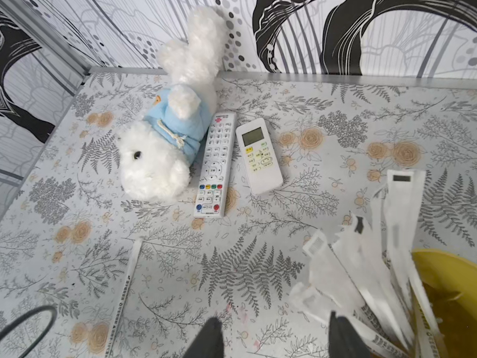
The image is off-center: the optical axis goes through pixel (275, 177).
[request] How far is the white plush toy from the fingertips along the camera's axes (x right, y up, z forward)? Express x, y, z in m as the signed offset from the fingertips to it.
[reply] (-0.178, 0.097, 0.310)
